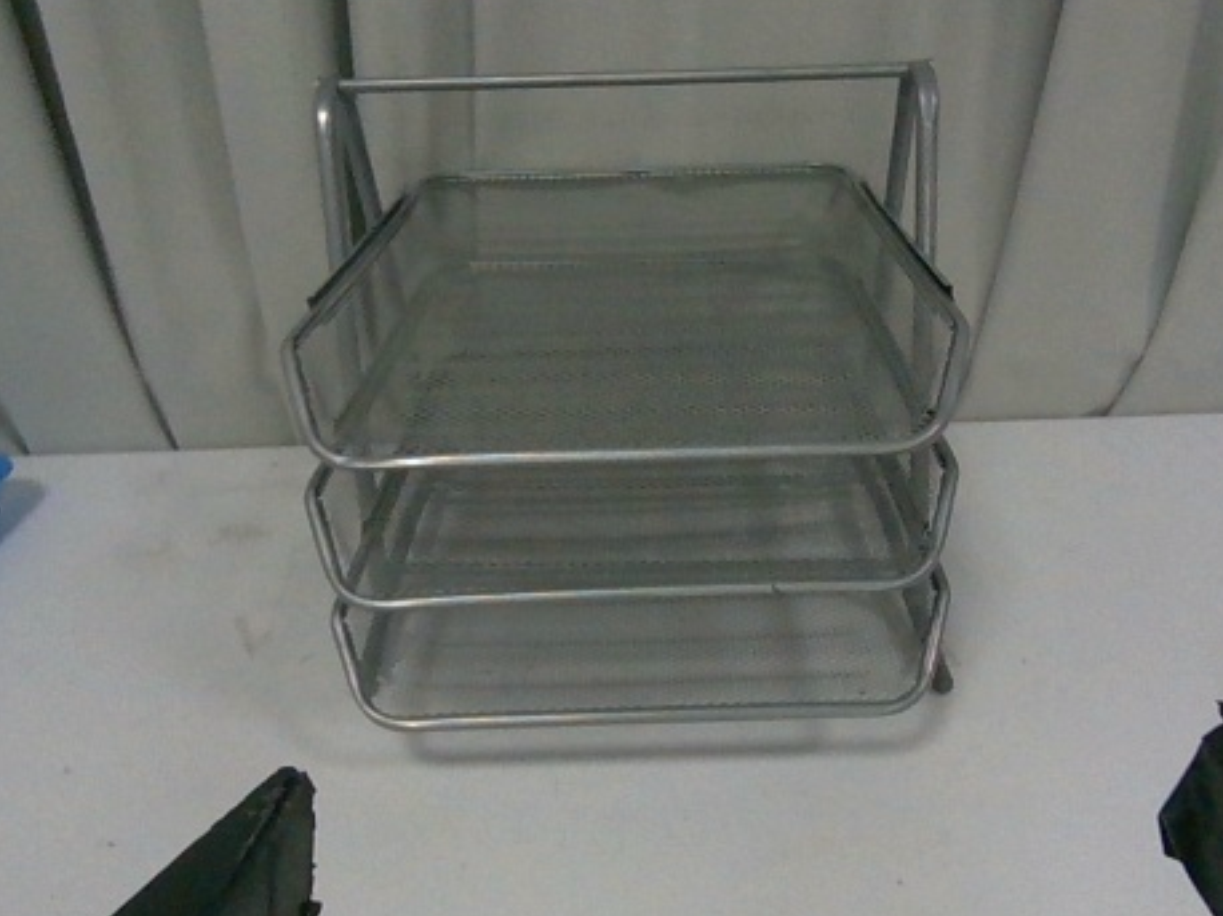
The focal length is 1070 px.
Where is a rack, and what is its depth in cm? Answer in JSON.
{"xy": [687, 335], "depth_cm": 60.8}
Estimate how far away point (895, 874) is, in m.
0.417
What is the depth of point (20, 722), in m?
0.516
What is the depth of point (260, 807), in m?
0.090
